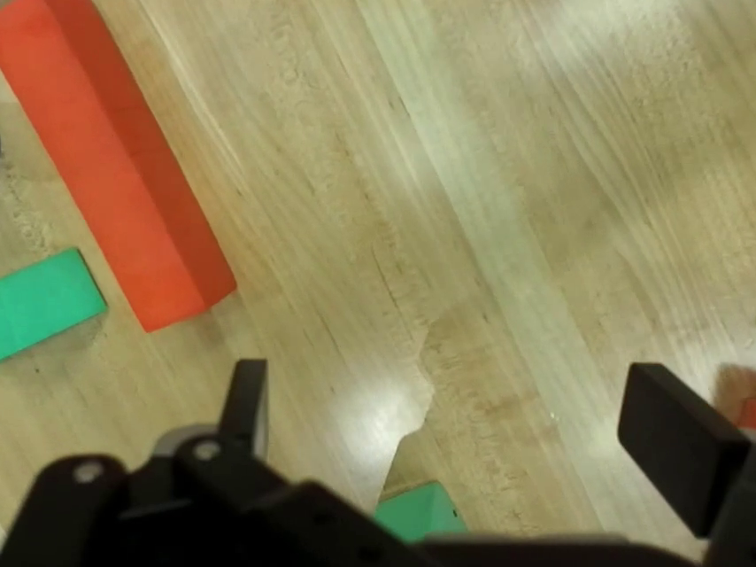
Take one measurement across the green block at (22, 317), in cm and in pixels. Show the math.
True size ≈ 3.6 cm
Edges: (3, 277), (35, 343)
Apparent size = √((35 - 3)² + (343 - 277)²) = 73 px
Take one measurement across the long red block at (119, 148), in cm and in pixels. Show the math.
True size ≈ 4.9 cm
Edges: (64, 179), (158, 127)
Apparent size = √((158 - 64)² + (179 - 127)²) = 107 px
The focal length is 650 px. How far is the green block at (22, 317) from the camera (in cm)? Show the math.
Distance from the camera = focal length × true size / apparent size = 650 × 3.6 / 73 = 32.1 cm
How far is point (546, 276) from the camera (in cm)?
28.1
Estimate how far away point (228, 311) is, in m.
0.329
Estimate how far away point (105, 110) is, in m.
0.272
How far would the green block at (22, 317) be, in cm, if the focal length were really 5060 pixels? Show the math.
Distance from the camera = focal length × true size / apparent size = 5060 × 3.6 / 73 = 249.5 cm
